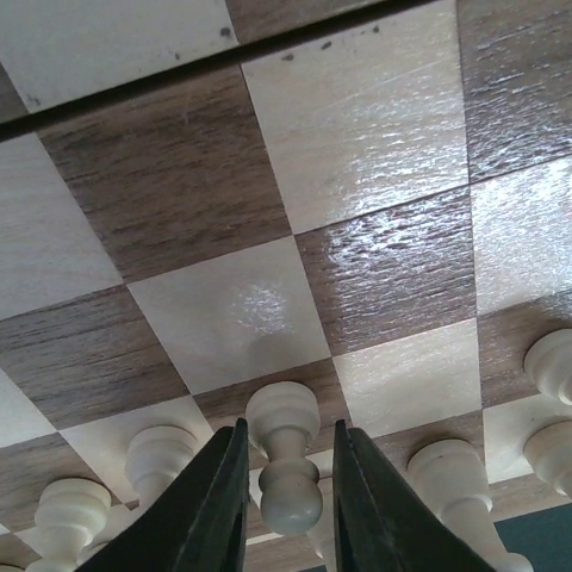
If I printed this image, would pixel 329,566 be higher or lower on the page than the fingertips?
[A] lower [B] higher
A
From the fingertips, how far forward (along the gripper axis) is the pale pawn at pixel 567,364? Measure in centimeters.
0.7 centimeters
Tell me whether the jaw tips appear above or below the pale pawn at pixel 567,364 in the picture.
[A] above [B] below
B
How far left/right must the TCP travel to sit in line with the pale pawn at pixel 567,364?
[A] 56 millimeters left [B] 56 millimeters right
B
